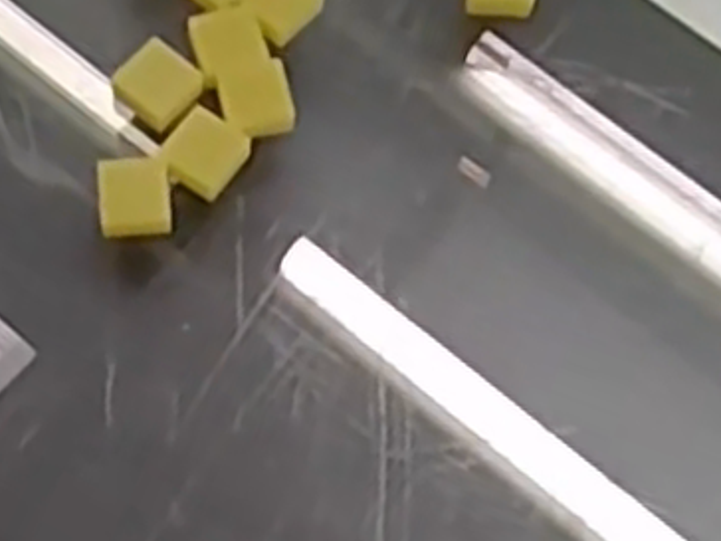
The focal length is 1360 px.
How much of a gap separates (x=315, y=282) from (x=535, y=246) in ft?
0.66

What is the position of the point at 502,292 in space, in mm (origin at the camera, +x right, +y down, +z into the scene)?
(104, 16, 1017)

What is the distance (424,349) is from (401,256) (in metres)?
0.16

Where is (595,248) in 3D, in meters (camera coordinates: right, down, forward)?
(0.169, -0.016, 1.008)

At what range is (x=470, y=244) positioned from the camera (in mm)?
1015

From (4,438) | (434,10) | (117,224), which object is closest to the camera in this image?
(117,224)

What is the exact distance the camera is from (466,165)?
1.01 metres

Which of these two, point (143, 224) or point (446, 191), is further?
point (446, 191)

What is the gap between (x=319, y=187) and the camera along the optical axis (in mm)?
999

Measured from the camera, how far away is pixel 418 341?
0.87 m

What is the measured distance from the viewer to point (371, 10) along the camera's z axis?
98.2 centimetres

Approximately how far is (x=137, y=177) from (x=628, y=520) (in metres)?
0.68

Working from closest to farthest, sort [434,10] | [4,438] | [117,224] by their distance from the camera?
1. [117,224]
2. [434,10]
3. [4,438]

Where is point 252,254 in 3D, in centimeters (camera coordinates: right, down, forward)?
(-7.8, -1.2, 98.5)

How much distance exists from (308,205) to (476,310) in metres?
0.15

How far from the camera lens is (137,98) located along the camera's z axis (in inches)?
8.04

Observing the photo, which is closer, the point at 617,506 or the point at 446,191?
the point at 617,506

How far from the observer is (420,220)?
1.01m

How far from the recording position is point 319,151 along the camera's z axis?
999mm

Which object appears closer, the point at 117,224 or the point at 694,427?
the point at 117,224

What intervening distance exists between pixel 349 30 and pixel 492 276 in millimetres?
208

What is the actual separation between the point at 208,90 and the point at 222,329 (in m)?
0.78

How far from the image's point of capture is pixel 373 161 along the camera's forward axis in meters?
1.00
